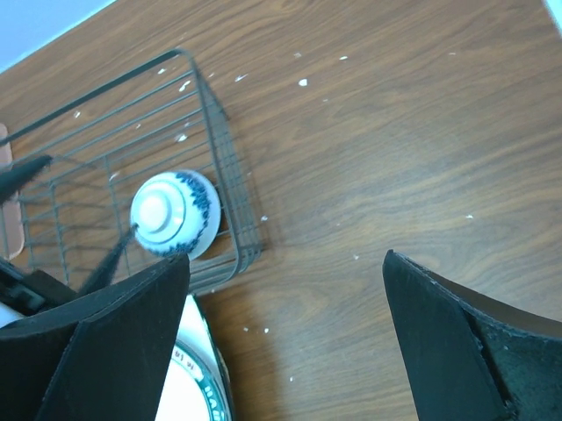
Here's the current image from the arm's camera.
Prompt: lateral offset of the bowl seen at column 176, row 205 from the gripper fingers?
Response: left: 125 millimetres

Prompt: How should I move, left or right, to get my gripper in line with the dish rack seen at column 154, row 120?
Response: left

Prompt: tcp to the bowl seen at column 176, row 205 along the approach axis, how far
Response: approximately 177 millimetres

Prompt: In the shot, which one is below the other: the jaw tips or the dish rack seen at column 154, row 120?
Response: the jaw tips

